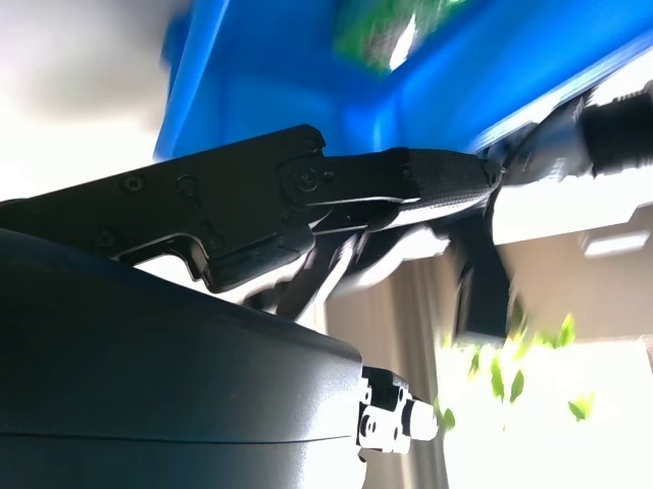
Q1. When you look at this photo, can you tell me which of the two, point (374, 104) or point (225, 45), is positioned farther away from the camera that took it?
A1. point (374, 104)

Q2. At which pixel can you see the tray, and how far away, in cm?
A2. (255, 61), 27.1 cm

